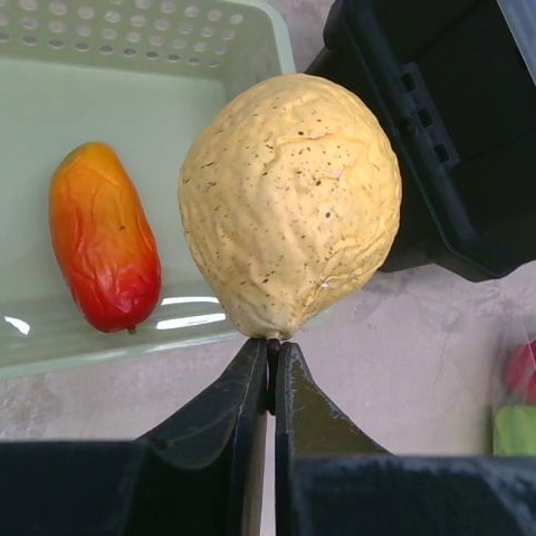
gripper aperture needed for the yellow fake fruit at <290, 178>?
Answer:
My estimate is 7.1 cm.
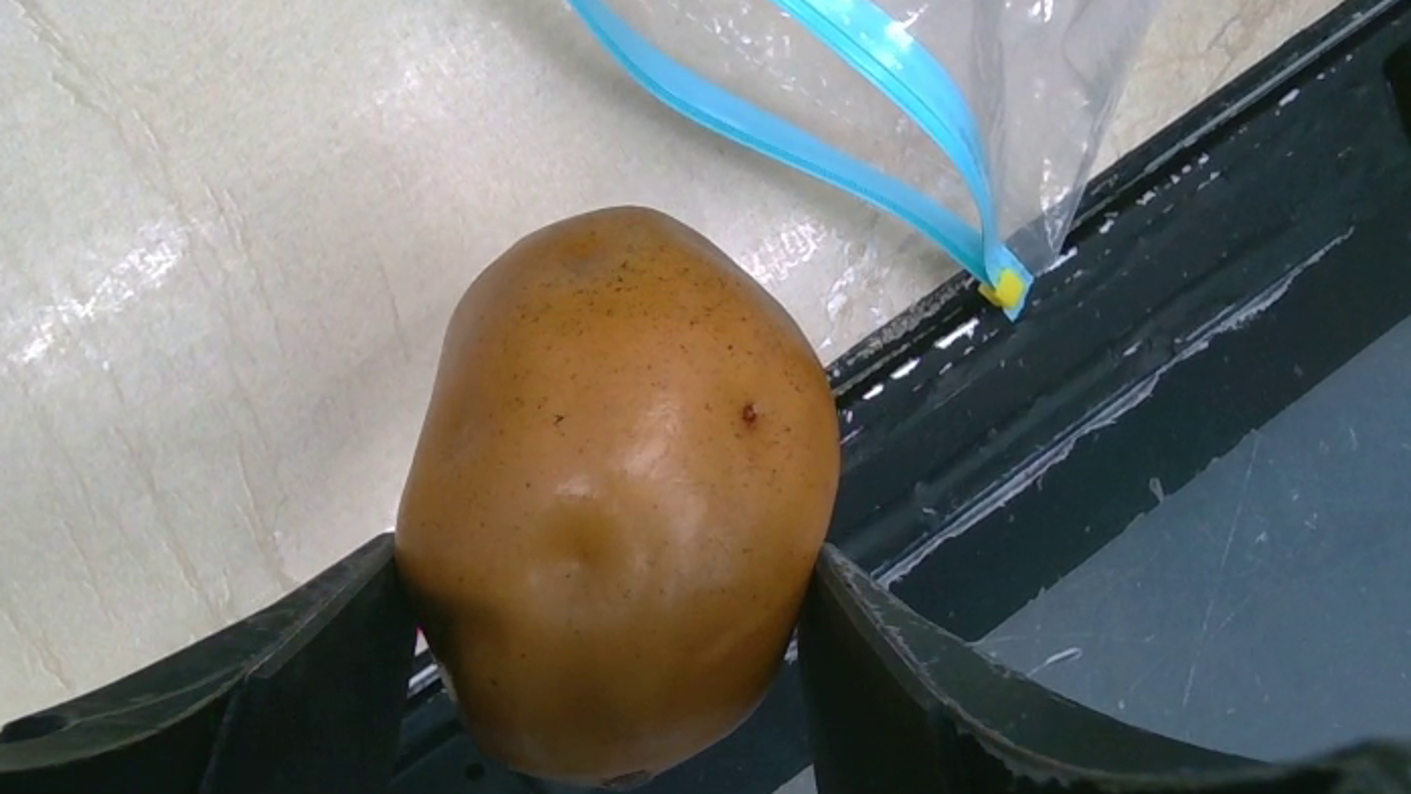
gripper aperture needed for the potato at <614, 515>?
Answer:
My estimate is 6.0 cm.
